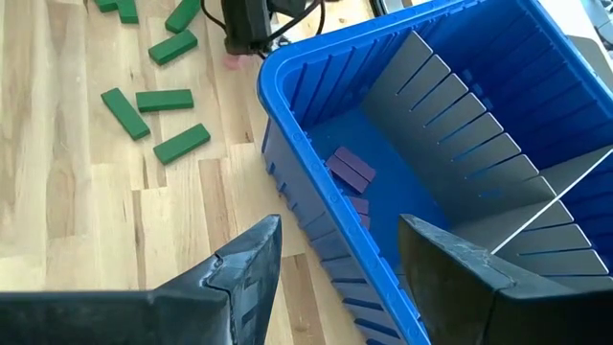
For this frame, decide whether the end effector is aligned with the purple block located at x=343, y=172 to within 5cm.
Nope.
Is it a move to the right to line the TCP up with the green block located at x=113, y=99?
Nope.
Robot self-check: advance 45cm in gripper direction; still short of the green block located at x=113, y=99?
Nope.
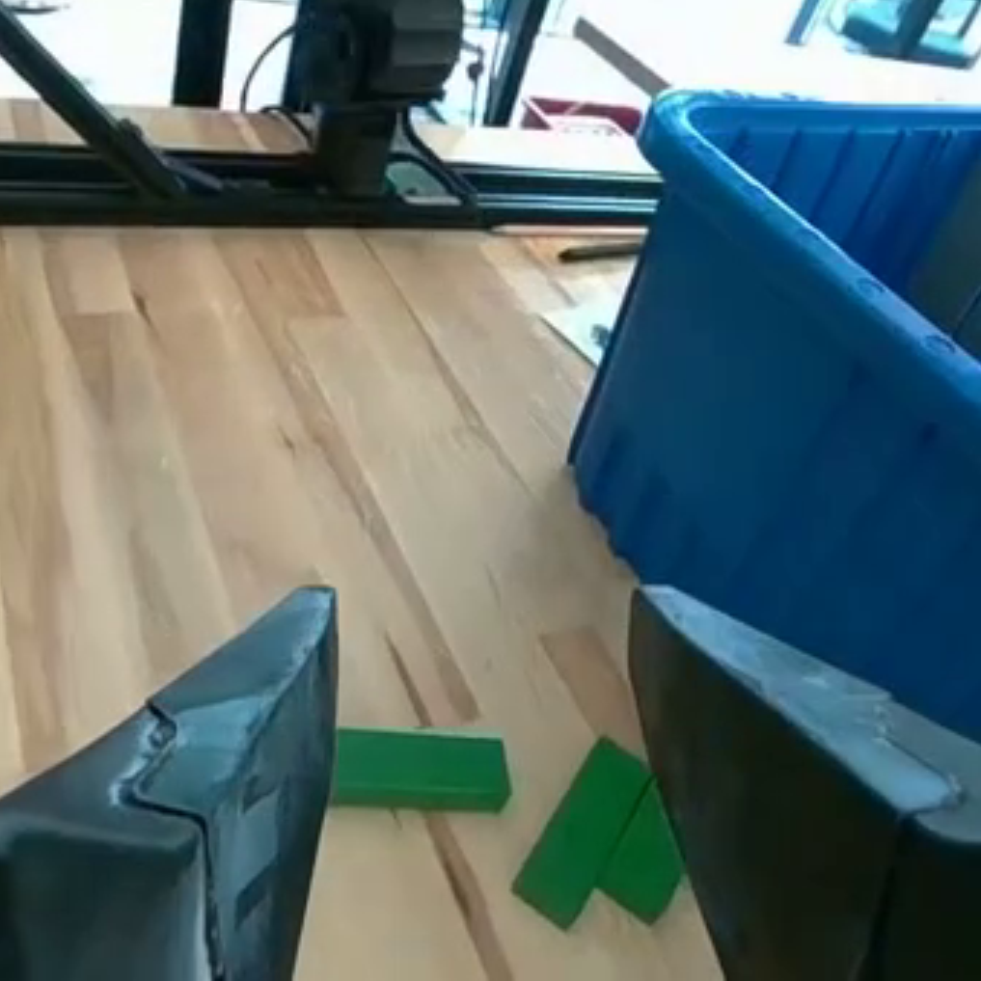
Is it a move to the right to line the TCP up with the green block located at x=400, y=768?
Nope.
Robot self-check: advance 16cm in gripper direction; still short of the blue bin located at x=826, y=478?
Yep.
